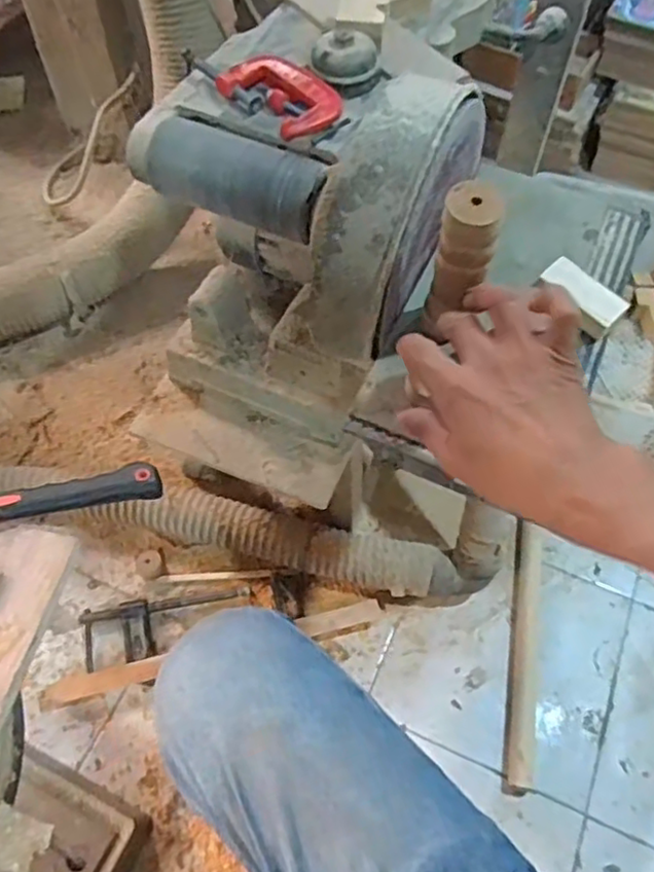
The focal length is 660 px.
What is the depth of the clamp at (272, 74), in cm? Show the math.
Edge pixels: (186, 53), (304, 137)
True span: about 13.2 cm
Span in the image = sqrt((304 - 186)^2 + (137 - 53)^2) = 145 px
Distance = focal length * true span / span in the image = 660 * 13.2 / 145 = 60.1 cm
